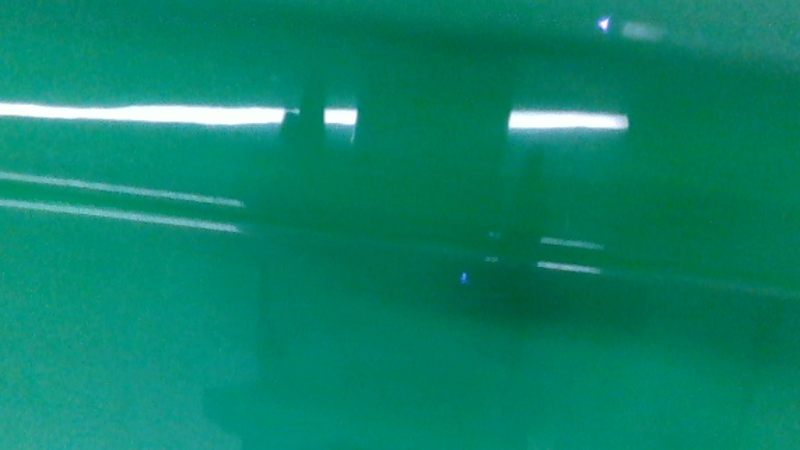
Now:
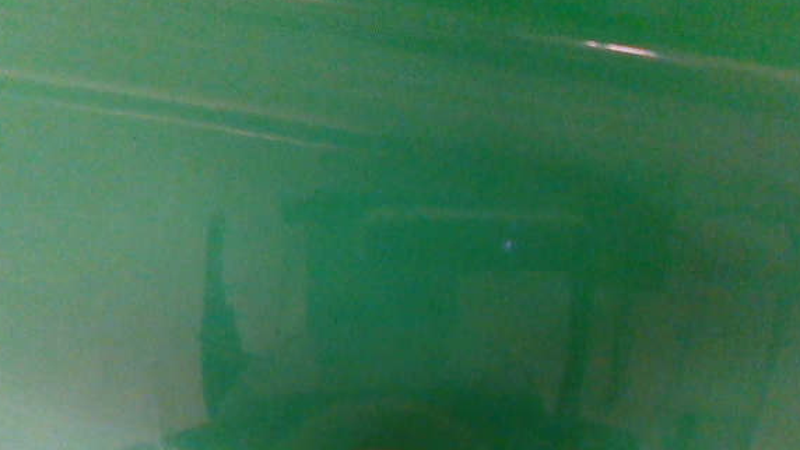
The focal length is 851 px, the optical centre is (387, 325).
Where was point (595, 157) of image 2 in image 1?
[497, 331]
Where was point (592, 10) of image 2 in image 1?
[489, 237]
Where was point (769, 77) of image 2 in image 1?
[610, 275]
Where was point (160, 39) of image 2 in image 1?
[203, 268]
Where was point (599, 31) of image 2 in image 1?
[494, 250]
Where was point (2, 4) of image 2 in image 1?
[96, 250]
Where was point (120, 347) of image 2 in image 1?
out of view
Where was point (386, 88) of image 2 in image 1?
[355, 293]
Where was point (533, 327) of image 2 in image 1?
[462, 447]
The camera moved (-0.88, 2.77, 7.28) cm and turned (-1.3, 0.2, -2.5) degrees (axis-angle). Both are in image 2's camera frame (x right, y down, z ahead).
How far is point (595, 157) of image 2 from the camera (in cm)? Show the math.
Match in image 1: (497, 331)
Lens distortion: small
Without the rotation = (497, 331) rotated by (1.3, -0.2, 2.5) degrees = (494, 316)
Parallax in y = 316 - 157 = 159 px
Pixels from centre = 316 - 325 = -9 px
Depth = (focal length * move down - pixels from centre * move ahead) / parallax = (851 * 2.77 - (-9) * 7.28) / 159 = (2357.27 - (-65.52)) / 159 = 2422.79 / 159 = 15.2 cm
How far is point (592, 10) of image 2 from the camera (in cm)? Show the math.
Match in image 1: (489, 237)
Lens distortion: small
Without the rotation = (489, 237) rotated by (1.3, -0.2, 2.5) degrees = (490, 222)
Parallax in y = 222 - 10 = 212 px
Pixels from centre = 222 - 325 = -103 px
Depth = (focal length * move down - pixels from centre * move ahead) / parallax = (851 * 2.77 - (-103) * 7.28) / 212 = (2357.27 - (-749.84)) / 212 = 3107.11 / 212 = 14.7 cm
